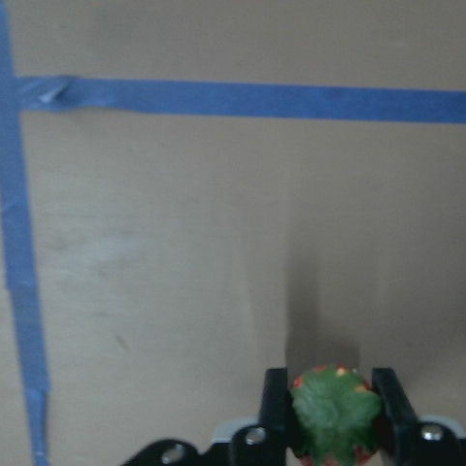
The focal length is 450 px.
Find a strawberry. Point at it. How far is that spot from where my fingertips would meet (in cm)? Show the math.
Where the fingertips would meet: at (329, 396), depth: about 16.0 cm
Strawberry: at (336, 405), depth: about 13.1 cm
Ahead = object depth - fingertip depth = 13.1 - 16.0 = -2.9 cm
Right of the fingertips: about 0.0 cm
Down from the fingertips: about -0.8 cm
Straight-line distance = sqrt(ahead^2 + right^2 + down^2) = sqrt((-2.9)^2 + 0.0^2 + (-0.8)^2) = 3.0 cm
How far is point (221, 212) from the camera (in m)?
0.150
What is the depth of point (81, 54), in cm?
13.7
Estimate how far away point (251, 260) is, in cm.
15.4
